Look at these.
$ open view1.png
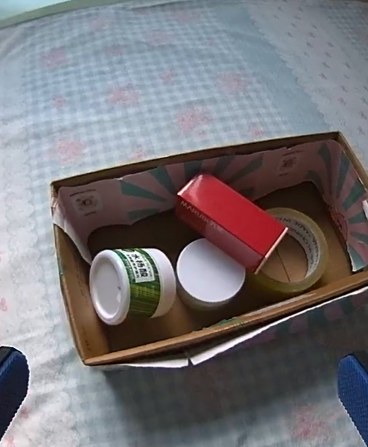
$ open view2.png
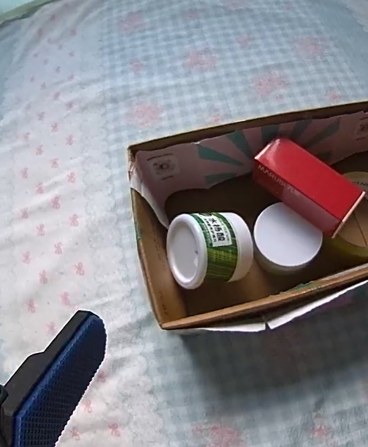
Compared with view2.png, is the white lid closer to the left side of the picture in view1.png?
yes
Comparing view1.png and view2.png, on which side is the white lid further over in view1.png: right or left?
left
